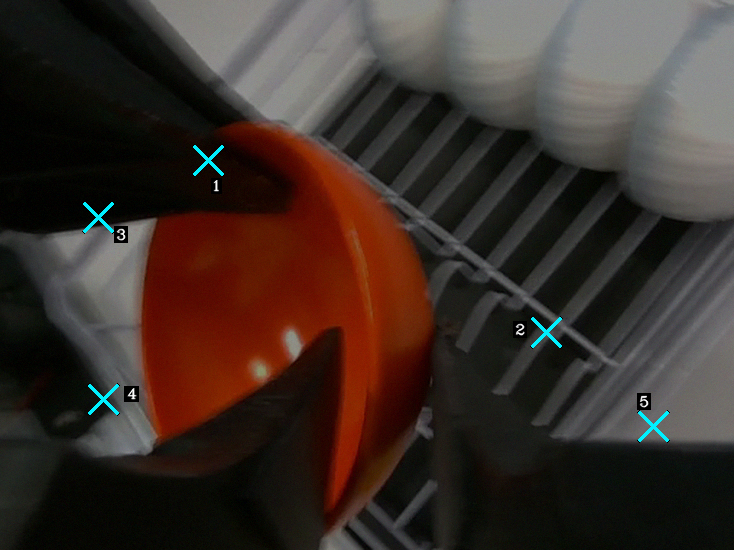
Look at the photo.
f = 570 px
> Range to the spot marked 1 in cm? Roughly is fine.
~16 cm.
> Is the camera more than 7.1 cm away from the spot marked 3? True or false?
True.
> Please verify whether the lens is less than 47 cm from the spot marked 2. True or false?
True.
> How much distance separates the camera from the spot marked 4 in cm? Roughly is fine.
~50 cm.
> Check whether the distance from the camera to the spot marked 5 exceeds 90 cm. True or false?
False.
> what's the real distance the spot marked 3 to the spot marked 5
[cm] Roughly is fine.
~37 cm.
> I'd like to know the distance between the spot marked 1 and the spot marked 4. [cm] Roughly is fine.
~41 cm.
